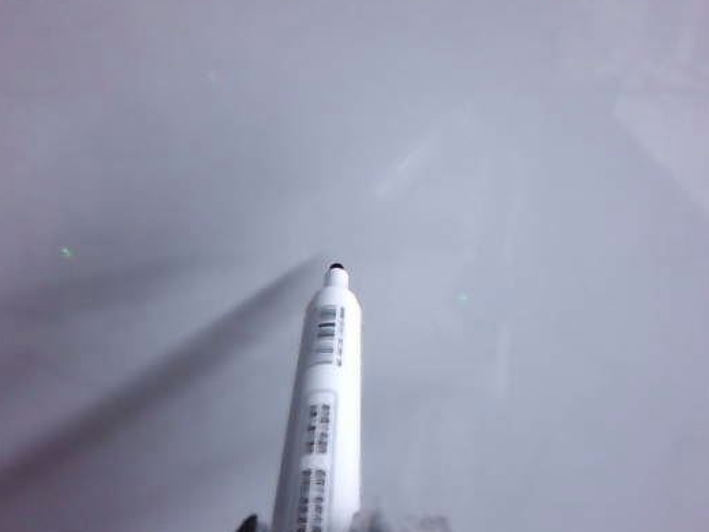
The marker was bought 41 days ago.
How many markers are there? There is one marker.
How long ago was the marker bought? 41 days ago
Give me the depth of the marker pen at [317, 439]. The marker pen at [317, 439] sits about 4.2 inches away.
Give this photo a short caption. Marker poised over a pale, glossy surface
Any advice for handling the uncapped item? Keep the tip off clothes and recap after use.
